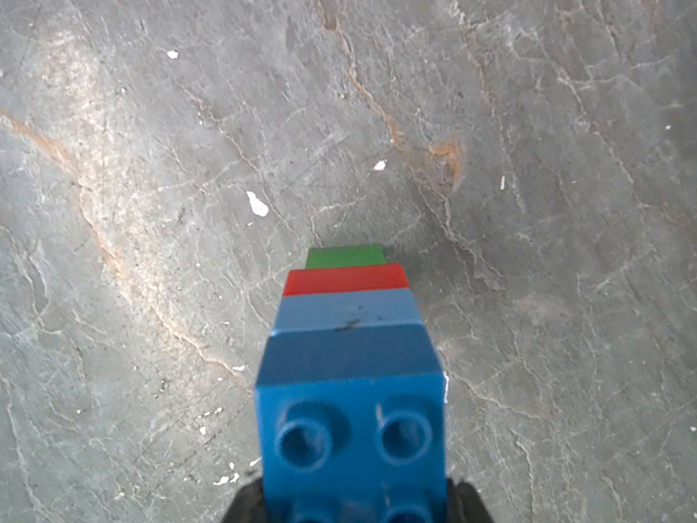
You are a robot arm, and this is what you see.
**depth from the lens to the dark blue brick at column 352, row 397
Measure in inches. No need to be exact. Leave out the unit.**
3

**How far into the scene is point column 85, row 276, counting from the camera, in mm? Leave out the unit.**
220

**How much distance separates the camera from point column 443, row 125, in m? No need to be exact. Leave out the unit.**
0.20

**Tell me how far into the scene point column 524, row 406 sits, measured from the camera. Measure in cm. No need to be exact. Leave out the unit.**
24

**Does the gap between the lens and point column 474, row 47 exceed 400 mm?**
No.

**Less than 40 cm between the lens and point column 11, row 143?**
Yes.

